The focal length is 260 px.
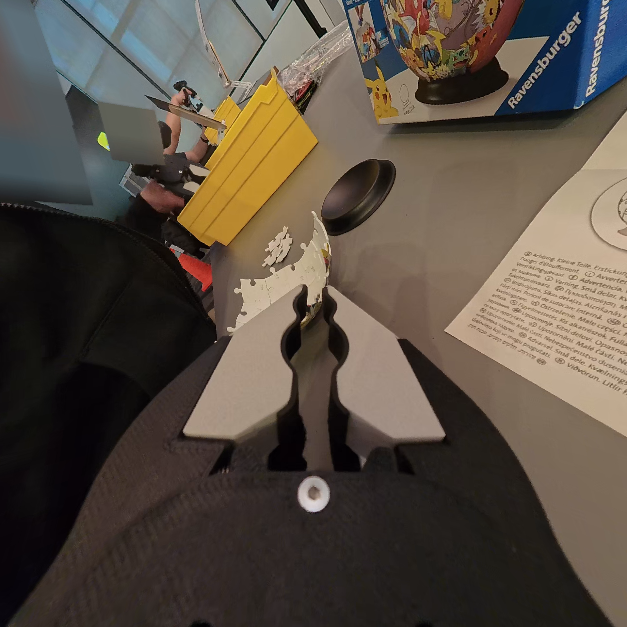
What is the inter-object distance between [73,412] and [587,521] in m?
0.293

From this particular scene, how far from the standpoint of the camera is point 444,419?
0.222 ft

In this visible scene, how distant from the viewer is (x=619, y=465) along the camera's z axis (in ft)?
0.278

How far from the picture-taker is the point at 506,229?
0.480 feet

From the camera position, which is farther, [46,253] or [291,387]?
[46,253]

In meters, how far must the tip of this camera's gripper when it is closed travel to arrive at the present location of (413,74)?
0.196

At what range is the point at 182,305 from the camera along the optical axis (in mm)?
297

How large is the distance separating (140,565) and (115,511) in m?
0.014

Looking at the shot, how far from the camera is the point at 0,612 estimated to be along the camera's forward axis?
0.154 m

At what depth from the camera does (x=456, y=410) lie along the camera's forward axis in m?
0.070

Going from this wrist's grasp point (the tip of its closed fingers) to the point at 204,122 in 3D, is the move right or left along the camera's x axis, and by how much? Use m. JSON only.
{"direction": "left", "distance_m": 0.497}

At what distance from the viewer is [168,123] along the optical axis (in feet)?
4.408

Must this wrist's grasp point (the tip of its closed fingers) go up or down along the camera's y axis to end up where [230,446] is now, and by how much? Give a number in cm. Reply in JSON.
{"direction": "down", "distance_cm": 4.6}

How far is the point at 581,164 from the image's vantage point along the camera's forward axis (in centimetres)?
13.4

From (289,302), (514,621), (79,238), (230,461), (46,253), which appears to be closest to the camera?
(514,621)

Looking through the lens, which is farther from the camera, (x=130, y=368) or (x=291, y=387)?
(x=130, y=368)

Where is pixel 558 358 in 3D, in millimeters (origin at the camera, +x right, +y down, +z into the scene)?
(99, 18, 107)

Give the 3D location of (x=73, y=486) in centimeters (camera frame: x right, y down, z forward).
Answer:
(-17.4, 12.5, 19.0)

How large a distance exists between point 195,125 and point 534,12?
492.1cm

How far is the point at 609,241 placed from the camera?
0.362 ft

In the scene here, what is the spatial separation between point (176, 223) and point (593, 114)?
1.939 metres

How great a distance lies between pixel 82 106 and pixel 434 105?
4.448m

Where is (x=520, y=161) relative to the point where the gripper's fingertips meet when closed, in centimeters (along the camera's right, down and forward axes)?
(12.5, -7.8, 0.7)

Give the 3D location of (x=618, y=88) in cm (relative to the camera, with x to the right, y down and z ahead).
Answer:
(16.0, -11.8, 13.8)

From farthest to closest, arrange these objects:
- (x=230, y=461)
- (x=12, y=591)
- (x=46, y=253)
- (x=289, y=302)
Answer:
(x=46, y=253), (x=12, y=591), (x=289, y=302), (x=230, y=461)

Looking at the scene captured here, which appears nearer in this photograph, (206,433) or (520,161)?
(206,433)

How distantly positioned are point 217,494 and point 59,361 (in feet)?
0.734
